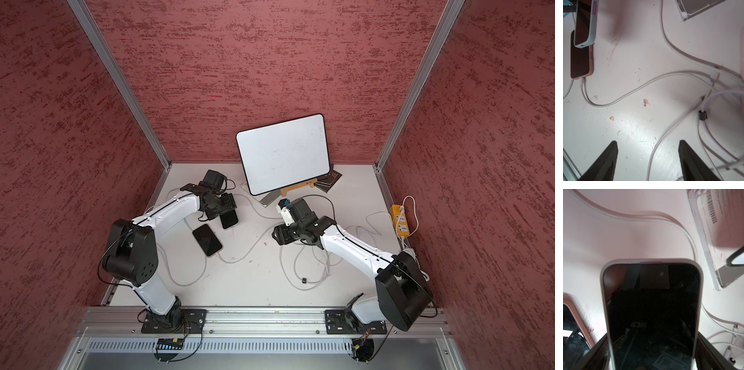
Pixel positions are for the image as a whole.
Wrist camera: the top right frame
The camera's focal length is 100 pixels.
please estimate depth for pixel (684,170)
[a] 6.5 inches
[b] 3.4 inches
b
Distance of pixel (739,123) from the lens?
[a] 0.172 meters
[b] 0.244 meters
a
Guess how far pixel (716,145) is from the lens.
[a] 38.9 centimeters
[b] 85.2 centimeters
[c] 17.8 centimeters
c
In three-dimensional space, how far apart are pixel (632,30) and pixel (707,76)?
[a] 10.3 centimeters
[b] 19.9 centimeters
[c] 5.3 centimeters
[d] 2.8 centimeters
b
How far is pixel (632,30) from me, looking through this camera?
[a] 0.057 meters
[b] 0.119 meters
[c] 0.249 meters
c
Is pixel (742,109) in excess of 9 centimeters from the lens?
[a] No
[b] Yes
b
